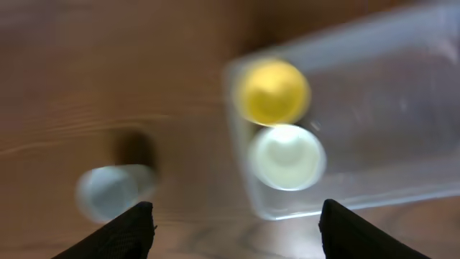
Side offset from my fingertips to the white cup at (287, 157)? [inches]
Answer:
Right: 2.6 inches.
What forward distance along the gripper's pointing direction separates the fingertips from the white cup at (287, 157)? [inches]
Answer:
6.4 inches.
How far should I advance the hand so its fingertips are level with the container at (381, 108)? [inches]
Answer:
9.6 inches.
What lateral offset do the fingertips have to make up to be aligned with the yellow cup at (273, 91)? [inches]
Answer:
Right: 2.1 inches.
Measured only along the gripper's pointing direction, how far away from the fingertips is the yellow cup at (273, 91)? [inches]
Answer:
8.4 inches.
Lateral shift needed to align the end effector with the container? [inches]
Answer:
Right: 8.5 inches.
